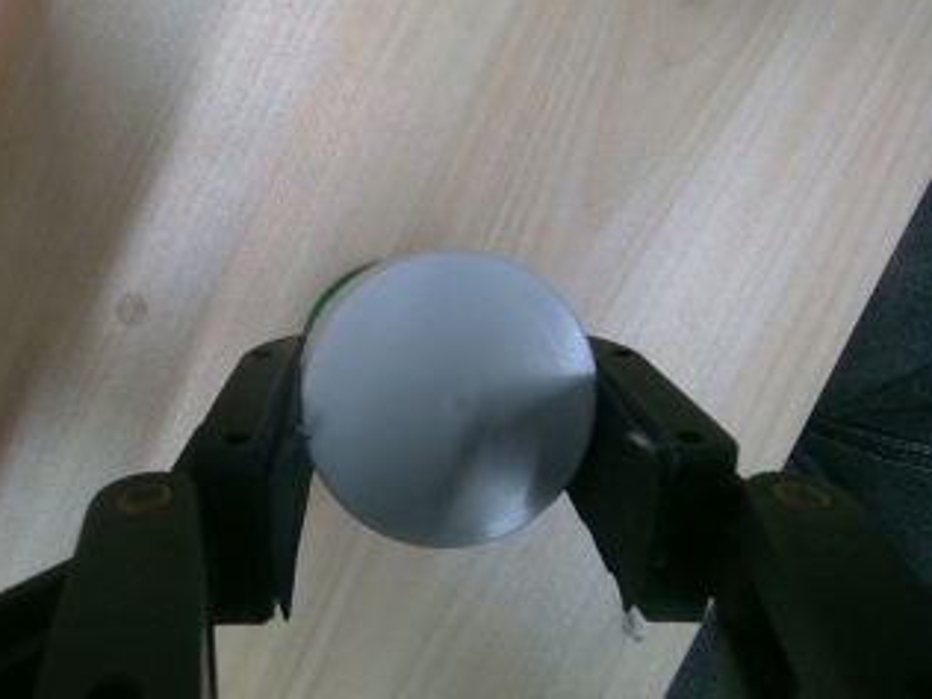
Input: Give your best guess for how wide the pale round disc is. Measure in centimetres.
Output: It's about 4.0 cm across.
